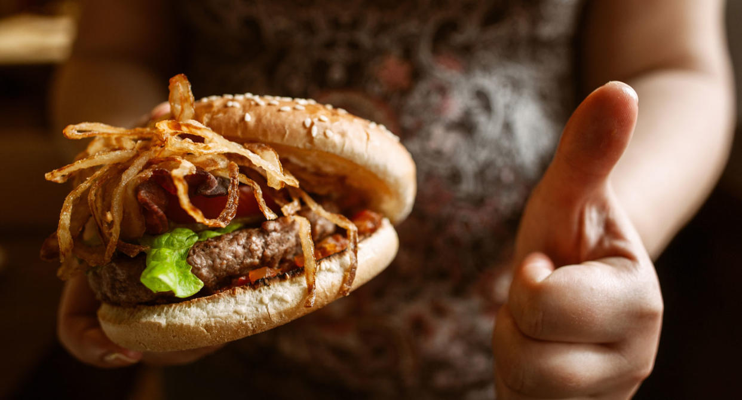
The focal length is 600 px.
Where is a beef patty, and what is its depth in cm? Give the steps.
Location: (210, 261)
Opposite edges: (94, 290), (334, 228)
Span in the image = sqrt((334 - 94)^2 + (290 - 228)^2) = 248 px
Actual span: about 8.7 cm
Distance = focal length * actual span / span in the image = 600 * 8.7 / 248 = 21.0 cm
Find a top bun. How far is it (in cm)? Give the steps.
Location: (321, 144)
Opposite edges: (203, 98), (416, 184)
Span in the image = sqrt((416 - 203)^2 + (184 - 98)^2) = 230 px
Actual span: about 8.2 cm
Distance = focal length * actual span / span in the image = 600 * 8.2 / 230 = 21.4 cm
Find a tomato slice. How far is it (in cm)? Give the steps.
Location: (214, 205)
Opposite edges: (165, 211), (272, 202)
Span in the image = sqrt((272 - 165)^2 + (211 - 202)^2) = 107 px
Actual span: about 3.7 cm
Distance = focal length * actual span / span in the image = 600 * 3.7 / 107 = 20.7 cm
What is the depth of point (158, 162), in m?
0.192
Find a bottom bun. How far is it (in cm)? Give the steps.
Location: (242, 304)
Opposite edges: (113, 341), (396, 252)
Span in the image = sqrt((396 - 113)^2 + (341 - 252)^2) = 297 px
Actual span: about 9.8 cm
Distance = focal length * actual span / span in the image = 600 * 9.8 / 297 = 19.8 cm
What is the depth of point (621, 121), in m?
0.179
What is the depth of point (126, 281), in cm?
20.2
